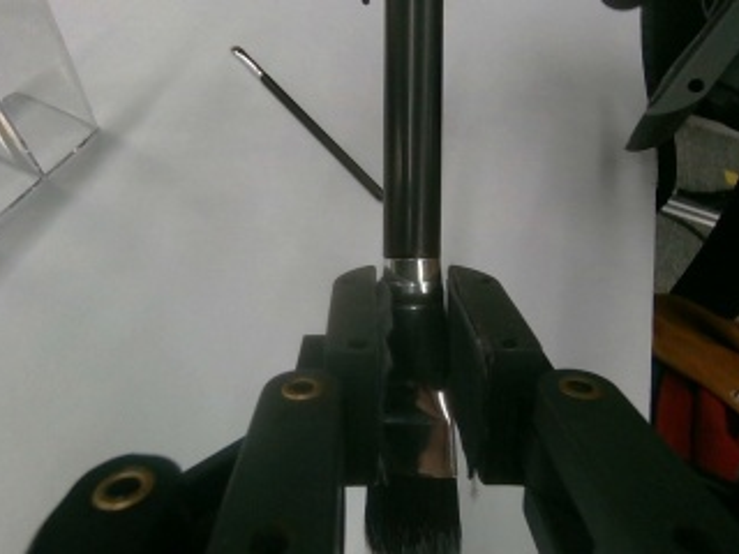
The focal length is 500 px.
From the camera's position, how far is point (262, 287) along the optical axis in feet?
0.75

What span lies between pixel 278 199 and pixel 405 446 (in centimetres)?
19.1

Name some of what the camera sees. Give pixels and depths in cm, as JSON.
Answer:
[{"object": "brush", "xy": [412, 139], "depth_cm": 8.1}]

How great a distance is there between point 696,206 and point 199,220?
4.934ft

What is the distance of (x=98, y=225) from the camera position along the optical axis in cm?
23.5

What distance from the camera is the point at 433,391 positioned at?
8.9cm

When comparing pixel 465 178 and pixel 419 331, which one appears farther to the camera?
pixel 465 178

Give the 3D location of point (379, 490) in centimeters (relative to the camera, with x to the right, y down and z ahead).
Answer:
(0.2, 3.7, 8.8)

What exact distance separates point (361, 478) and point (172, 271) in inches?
6.96

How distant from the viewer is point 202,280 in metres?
0.23

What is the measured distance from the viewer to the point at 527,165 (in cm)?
29.7

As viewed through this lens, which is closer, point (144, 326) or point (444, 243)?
point (144, 326)

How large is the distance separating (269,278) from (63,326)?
87mm

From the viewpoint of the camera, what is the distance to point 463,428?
3.34 inches

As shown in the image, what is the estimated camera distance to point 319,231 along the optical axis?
0.822 feet

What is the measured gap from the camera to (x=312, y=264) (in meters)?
0.24

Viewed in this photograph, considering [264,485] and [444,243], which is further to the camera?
[444,243]

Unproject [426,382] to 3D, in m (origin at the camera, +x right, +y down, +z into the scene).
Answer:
(0.010, 0.019, 0.089)
